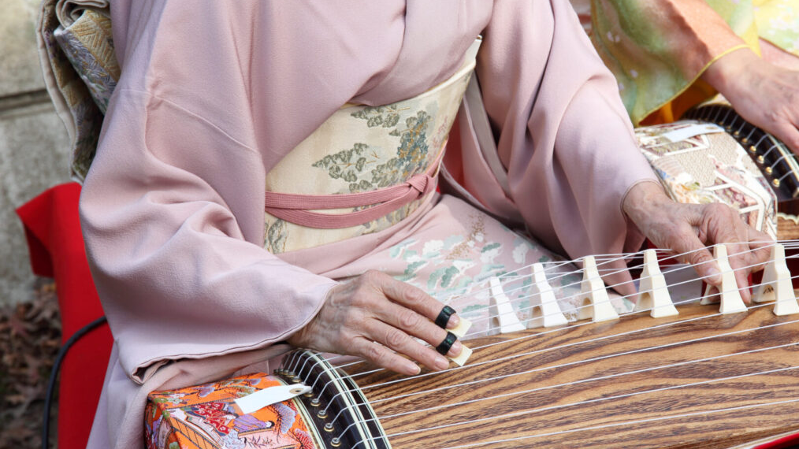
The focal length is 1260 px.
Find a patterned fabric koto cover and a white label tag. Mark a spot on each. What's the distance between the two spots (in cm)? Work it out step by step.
Patterned fabric koto cover: pixel (708, 170), depth ≈ 158.2 cm
White label tag: pixel (269, 396), depth ≈ 113.6 cm
Offset across the image ≈ 53.3 cm
Depth offset = 158.2 − 113.6 = 44.6 cm
Total distance = √(offset across the image² + depth offset²) = √(53.3² + 44.6²) = 69.5 cm
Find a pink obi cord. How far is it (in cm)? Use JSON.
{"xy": [360, 199], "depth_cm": 141.7}
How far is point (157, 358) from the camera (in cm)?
119.9
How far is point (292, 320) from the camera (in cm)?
122.3
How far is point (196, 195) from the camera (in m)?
1.28
